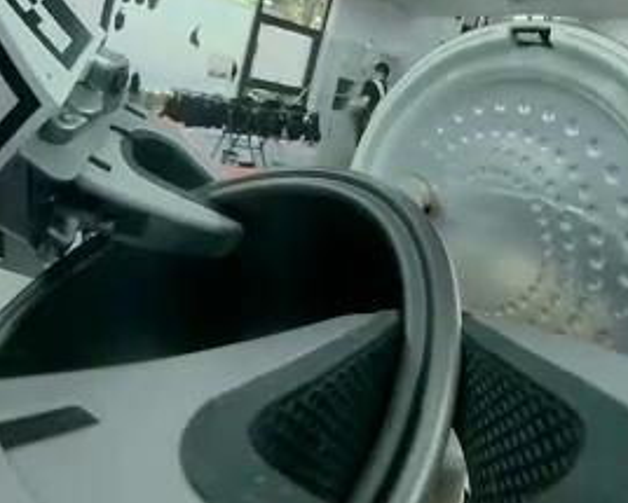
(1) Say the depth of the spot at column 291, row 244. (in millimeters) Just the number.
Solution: 183
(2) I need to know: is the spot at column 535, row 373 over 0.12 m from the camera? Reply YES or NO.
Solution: NO
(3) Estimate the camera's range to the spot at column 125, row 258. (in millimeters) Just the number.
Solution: 197
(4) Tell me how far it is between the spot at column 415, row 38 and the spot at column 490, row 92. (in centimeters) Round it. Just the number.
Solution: 528
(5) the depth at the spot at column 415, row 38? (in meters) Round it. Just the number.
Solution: 4.36
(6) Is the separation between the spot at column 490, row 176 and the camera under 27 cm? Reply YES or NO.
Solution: YES
